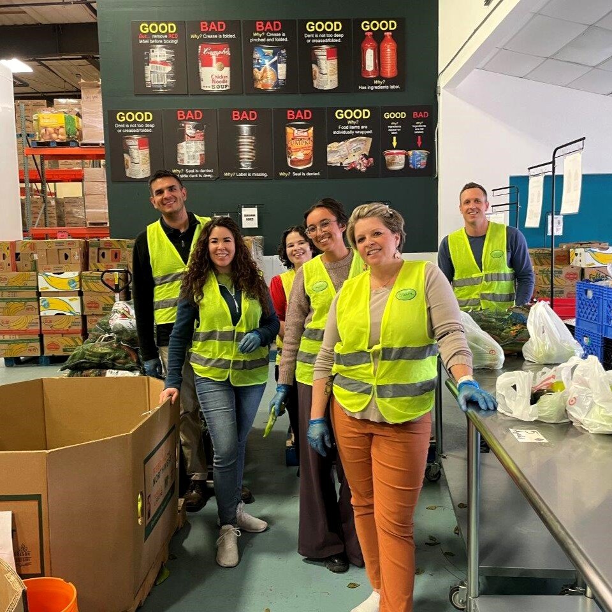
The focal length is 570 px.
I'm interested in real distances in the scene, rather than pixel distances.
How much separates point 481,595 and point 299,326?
123cm

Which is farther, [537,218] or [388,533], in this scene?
[537,218]

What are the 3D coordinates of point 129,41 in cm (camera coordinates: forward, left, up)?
(639, 197, 296)

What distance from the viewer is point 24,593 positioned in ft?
4.60

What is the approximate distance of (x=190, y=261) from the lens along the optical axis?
2621mm

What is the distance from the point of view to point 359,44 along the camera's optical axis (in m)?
6.38

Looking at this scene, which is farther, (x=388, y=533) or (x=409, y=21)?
(x=409, y=21)

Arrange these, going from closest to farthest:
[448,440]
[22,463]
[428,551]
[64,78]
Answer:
[22,463]
[428,551]
[448,440]
[64,78]

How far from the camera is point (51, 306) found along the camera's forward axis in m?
6.36

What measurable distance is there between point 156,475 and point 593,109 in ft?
21.1

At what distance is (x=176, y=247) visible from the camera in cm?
303

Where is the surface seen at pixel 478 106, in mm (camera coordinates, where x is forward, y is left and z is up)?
(6328, -1906, 2202)

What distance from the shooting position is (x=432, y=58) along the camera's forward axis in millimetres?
6406

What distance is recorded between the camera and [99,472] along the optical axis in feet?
6.30

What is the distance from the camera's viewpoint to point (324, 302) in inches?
93.7

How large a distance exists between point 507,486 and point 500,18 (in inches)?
145

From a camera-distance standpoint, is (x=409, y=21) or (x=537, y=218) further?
(x=409, y=21)

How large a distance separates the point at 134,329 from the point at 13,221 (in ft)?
19.0

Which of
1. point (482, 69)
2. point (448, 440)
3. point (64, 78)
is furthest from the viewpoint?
point (64, 78)

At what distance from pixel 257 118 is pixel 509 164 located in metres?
2.89

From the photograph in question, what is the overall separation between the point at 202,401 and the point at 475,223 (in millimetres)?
2210

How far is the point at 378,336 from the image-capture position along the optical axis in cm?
190

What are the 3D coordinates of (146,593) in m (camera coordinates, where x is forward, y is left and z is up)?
(2.23, 0.62, -1.12)
